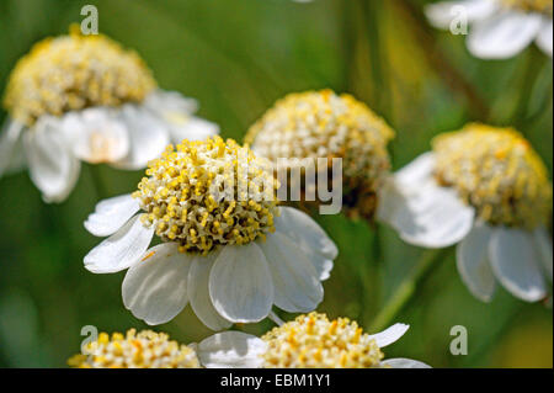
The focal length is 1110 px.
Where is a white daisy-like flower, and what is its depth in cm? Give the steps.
Location: (209, 240)
Endpoints: (86, 221), (330, 260)
Size in pixels = √((330 - 86)² + (260 - 221)²) = 247 px
Physical size ≈ 1.4 cm
Distance = focal length × physical size / size in pixels = 1110 × 1.4 / 247 = 6.3 cm
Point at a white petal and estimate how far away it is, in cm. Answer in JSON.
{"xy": [427, 214], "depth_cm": 7.7}
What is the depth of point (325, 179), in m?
0.072
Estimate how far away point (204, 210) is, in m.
0.064
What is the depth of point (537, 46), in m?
0.084
